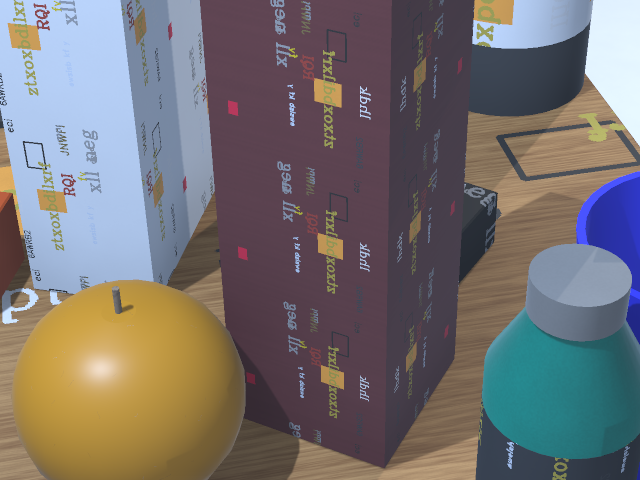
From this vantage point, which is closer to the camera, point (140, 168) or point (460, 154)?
point (460, 154)

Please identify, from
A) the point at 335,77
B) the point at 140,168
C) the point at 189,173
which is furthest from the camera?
the point at 189,173

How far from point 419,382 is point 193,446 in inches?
4.02

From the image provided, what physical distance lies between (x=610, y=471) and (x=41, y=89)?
0.263 m

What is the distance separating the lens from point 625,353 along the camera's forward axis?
1.309 feet

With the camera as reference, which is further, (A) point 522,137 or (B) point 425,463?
(A) point 522,137

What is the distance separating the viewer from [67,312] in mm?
464

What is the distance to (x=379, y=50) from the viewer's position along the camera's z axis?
0.398m

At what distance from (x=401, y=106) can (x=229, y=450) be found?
0.470ft

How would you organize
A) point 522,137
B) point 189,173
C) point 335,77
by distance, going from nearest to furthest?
point 335,77 → point 189,173 → point 522,137

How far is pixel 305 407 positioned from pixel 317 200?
0.097m

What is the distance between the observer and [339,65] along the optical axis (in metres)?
0.407

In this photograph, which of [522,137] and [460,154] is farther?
[522,137]

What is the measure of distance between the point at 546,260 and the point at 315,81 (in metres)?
0.090

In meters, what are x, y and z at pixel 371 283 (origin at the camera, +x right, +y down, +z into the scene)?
(0.017, 0.015, 0.452)

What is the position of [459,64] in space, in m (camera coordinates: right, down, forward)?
(0.047, -0.060, 0.456)

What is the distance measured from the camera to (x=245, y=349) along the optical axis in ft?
1.643

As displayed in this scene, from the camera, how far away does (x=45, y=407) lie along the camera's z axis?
448mm

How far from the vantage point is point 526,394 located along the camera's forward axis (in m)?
0.400

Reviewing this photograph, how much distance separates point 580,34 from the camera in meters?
0.691

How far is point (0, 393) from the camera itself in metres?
0.539

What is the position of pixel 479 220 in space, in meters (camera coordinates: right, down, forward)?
(0.070, -0.009, 0.586)
